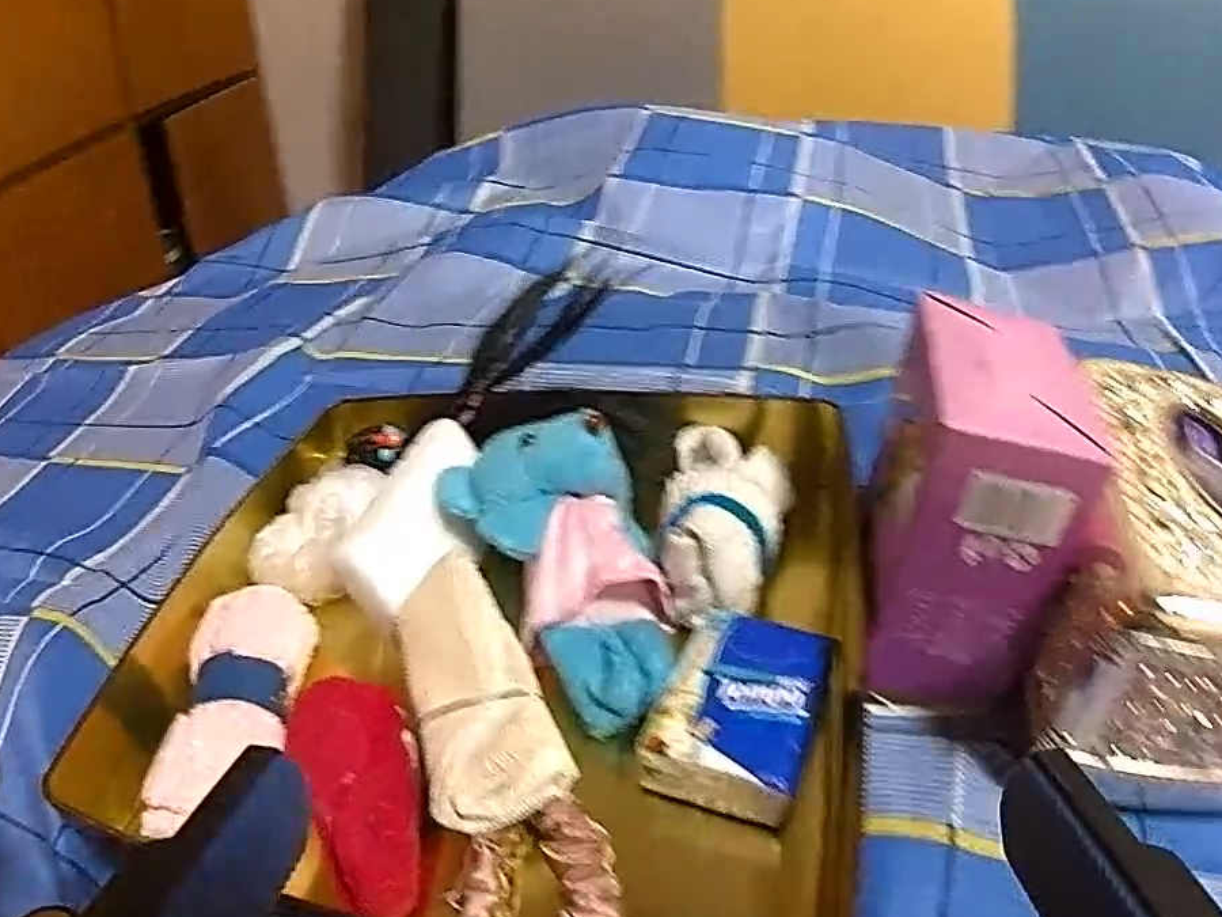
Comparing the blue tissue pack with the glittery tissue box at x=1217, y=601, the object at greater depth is the blue tissue pack.
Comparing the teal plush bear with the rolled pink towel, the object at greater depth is the teal plush bear.
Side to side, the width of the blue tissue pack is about 5.3 centimetres.
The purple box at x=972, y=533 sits 25.1 centimetres from the camera.
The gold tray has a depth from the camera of 28.7 centimetres.
